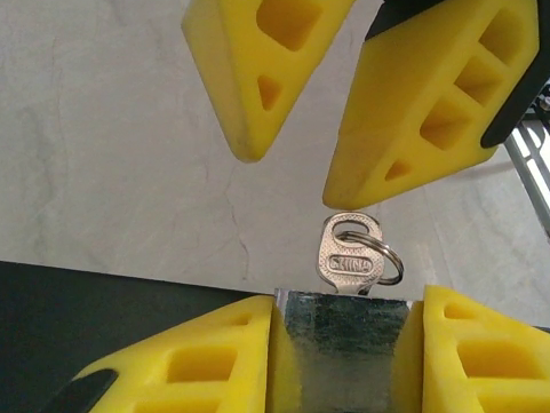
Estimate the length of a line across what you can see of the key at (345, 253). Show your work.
Real size ≈ 1.3 cm
Edges: (319, 253), (380, 253)
Size in pixels = 380 - 319 = 61 px
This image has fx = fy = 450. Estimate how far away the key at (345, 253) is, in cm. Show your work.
Depth = focal length · real size / size in pixels = 450 · 1.3 / 61 = 9.6 cm
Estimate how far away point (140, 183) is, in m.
0.325
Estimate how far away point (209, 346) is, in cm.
7.0
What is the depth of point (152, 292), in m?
0.114
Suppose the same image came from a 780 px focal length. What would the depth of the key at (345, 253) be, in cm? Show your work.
Depth = focal length · real size / size in pixels = 780 · 1.3 / 61 = 16.6 cm
